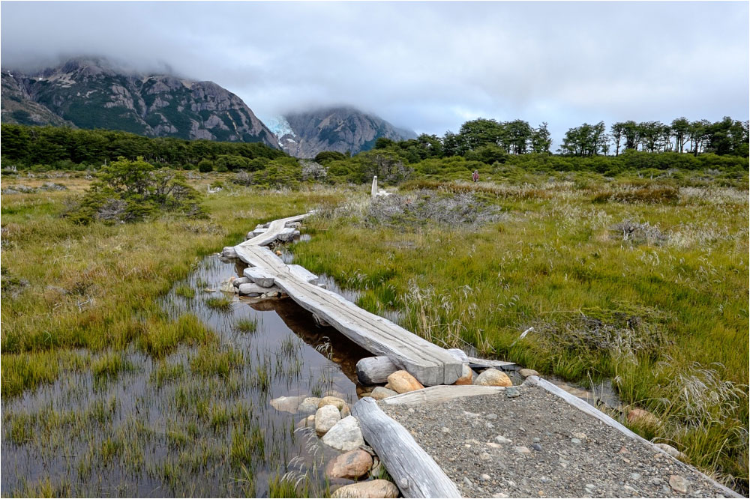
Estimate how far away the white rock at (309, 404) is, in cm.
359.8
